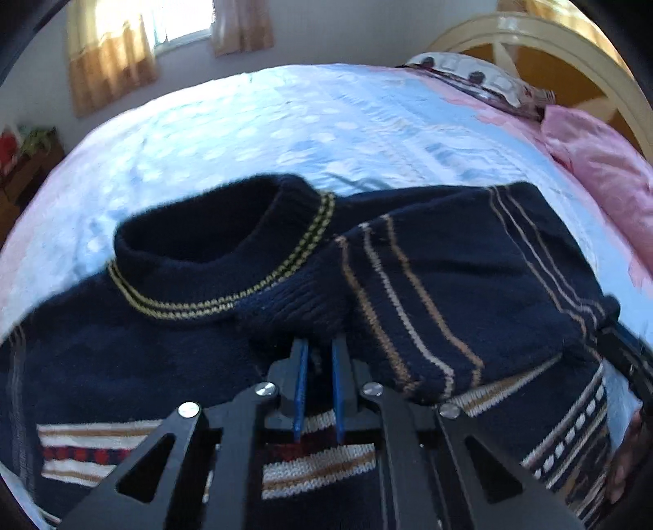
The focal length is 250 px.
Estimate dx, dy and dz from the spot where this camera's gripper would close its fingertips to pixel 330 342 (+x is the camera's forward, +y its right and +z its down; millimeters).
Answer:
(-17, 5, -6)

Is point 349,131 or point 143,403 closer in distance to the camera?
point 143,403

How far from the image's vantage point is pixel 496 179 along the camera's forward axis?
0.23 m

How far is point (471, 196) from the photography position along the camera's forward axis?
16.2 cm

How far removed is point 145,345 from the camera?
4.96 inches

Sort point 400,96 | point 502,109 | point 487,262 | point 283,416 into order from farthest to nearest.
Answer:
1. point 502,109
2. point 400,96
3. point 487,262
4. point 283,416

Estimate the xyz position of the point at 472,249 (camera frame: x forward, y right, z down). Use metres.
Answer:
(0.145, 0.103, -0.021)

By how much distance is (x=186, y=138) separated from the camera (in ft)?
1.02

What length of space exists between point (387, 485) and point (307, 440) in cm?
6.4

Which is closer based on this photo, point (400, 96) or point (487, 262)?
point (487, 262)

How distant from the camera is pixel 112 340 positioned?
0.413 feet

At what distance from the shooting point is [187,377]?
0.12m

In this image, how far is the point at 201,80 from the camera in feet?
3.91

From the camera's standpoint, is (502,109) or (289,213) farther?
(502,109)

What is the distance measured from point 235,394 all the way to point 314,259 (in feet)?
0.28

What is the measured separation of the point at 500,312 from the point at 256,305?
0.464ft

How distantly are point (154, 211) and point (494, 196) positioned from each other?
0.876 feet

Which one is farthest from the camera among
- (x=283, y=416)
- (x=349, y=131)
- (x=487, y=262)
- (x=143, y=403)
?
(x=349, y=131)

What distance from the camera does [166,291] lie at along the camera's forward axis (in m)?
0.14

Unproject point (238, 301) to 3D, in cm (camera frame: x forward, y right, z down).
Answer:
(13.5, -4.5, 1.2)

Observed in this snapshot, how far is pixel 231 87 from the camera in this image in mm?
541

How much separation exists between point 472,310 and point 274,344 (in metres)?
0.11

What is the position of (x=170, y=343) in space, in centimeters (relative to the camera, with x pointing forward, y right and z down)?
(12.8, -8.9, 3.8)

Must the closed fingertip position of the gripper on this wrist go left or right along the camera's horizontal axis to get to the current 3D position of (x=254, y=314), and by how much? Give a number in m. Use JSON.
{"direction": "left", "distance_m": 0.032}

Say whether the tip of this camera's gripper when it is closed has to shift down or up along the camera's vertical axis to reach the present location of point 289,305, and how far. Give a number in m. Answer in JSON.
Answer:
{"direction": "up", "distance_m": 0.023}

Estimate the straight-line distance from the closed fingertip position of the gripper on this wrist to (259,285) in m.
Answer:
0.05

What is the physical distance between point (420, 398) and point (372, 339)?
0.126 ft
